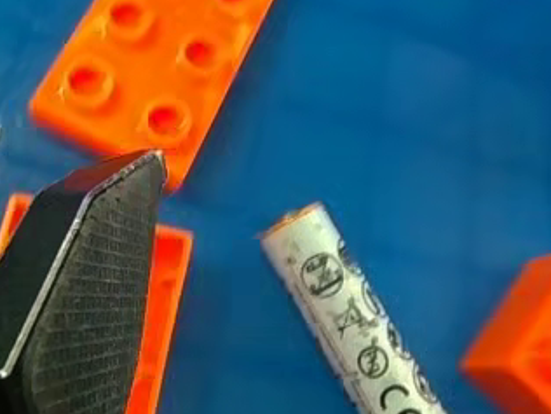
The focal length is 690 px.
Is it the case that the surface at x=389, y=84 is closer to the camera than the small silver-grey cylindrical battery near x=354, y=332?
No
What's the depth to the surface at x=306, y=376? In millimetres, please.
133 mm
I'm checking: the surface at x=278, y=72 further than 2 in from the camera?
Yes
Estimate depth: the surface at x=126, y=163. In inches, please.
3.5 in
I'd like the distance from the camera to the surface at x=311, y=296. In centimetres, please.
12.6 cm
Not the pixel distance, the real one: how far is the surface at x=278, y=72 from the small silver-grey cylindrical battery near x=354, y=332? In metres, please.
0.058 m
